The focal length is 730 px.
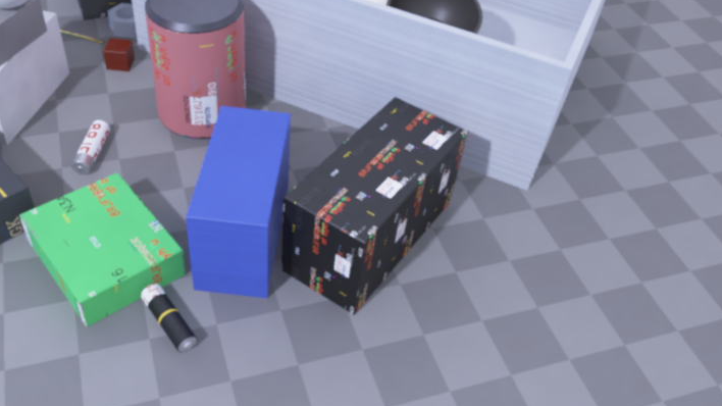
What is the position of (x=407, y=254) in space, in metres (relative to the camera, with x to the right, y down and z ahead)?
(0.034, 0.038, 0.542)

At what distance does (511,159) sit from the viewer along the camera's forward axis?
0.59m

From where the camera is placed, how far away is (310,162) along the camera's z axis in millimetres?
600

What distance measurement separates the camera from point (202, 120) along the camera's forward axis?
58.9 cm

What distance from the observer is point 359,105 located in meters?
0.62

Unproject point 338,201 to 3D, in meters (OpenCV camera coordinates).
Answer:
(-0.015, -0.001, 0.467)

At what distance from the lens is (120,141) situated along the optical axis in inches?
23.47

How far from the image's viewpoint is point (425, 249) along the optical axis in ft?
1.80

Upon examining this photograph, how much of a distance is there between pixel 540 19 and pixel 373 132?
1.142ft

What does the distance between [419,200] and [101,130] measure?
0.27 m

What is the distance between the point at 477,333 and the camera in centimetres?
50.0

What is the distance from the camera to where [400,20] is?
0.55 metres

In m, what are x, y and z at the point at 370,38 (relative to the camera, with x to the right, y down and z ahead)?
(0.007, -0.128, 0.569)

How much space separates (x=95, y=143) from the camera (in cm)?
57.3
